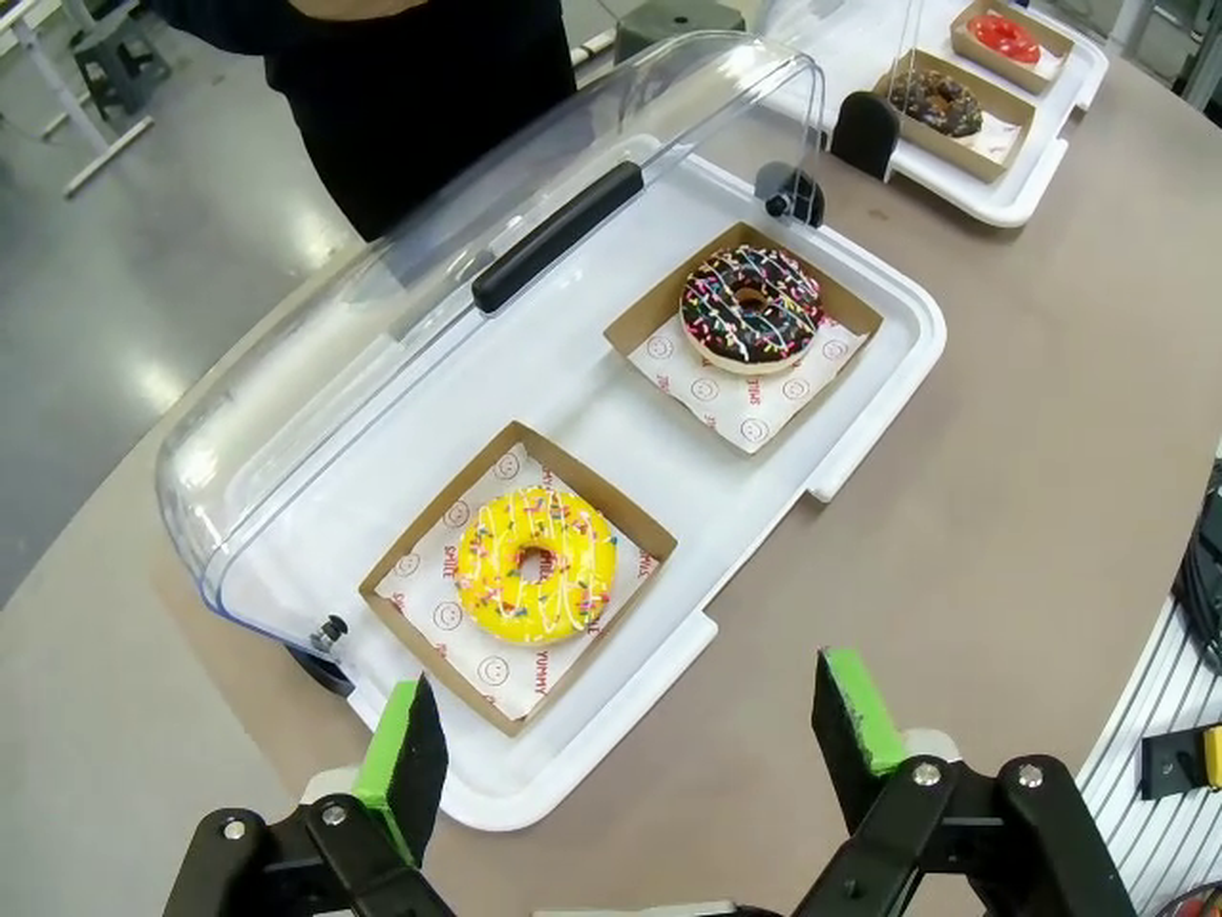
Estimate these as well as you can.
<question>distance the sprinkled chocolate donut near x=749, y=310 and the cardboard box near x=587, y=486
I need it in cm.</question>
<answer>Around 16.4 cm.</answer>
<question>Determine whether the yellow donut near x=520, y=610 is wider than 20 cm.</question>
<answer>No.</answer>
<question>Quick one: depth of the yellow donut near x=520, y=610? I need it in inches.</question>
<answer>Around 14.6 in.</answer>
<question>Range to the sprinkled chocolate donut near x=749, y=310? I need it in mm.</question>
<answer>Around 453 mm.</answer>
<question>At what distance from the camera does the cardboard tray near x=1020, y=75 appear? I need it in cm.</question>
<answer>Around 56.0 cm.</answer>
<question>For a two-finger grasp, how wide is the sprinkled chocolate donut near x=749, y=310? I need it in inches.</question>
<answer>Around 3.5 in.</answer>
